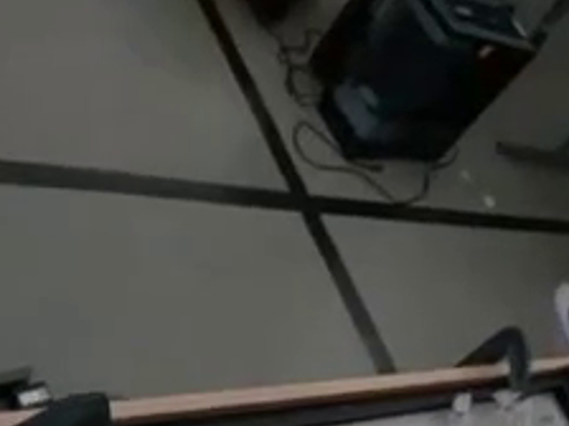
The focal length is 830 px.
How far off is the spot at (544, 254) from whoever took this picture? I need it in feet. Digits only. 9.9
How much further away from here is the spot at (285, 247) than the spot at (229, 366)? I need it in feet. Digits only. 1.3
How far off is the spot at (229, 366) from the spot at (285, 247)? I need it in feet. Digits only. 1.6
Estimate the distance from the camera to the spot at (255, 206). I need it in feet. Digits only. 7.5
